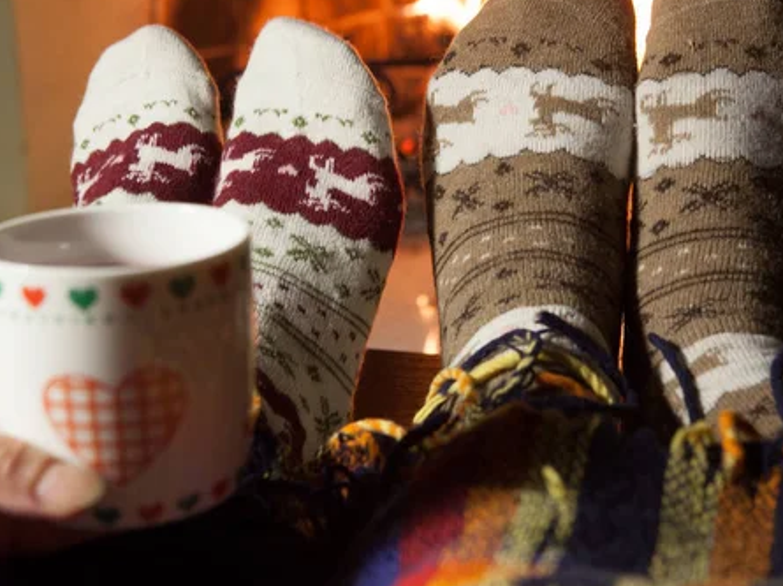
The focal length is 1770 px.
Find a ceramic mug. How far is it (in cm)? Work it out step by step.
Pixel: (122, 351)
Opposite edges: (55, 213), (203, 509)
Size in the image = √((203 − 55)² + (509 − 213)²) = 331 px
Physical size ≈ 9.5 cm
Distance from the camera = focal length × physical size / size in the image = 1770 × 9.5 / 331 = 50.8 cm
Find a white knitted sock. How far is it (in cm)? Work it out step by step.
Pixel: (310, 219)
Opposite edges: (307, 25), (314, 454)
Size in the image = √((314 − 307)² + (454 − 25)²) = 429 px
Physical size ≈ 21.5 cm
Distance from the camera = focal length × physical size / size in the image = 1770 × 21.5 / 429 = 88.7 cm
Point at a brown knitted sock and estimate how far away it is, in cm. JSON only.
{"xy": [736, 175], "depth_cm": 85.6}
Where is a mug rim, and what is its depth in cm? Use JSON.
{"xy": [99, 271], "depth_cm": 49.0}
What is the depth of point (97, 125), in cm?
99.5
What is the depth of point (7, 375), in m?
0.506
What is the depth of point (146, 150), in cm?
92.9
